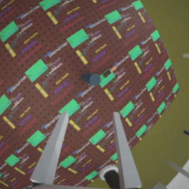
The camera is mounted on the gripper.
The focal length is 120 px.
- Is the target, the battery, left or right of where the fingers are?
- Right, that's it.
- How much reach is still needed along the approach axis to get level with the battery in mm?
- Around 218 millimetres to go.
- How far does the TCP still need to travel forward to reach the level of the cylinder in mm?
- The cylinder: 122 millimetres.
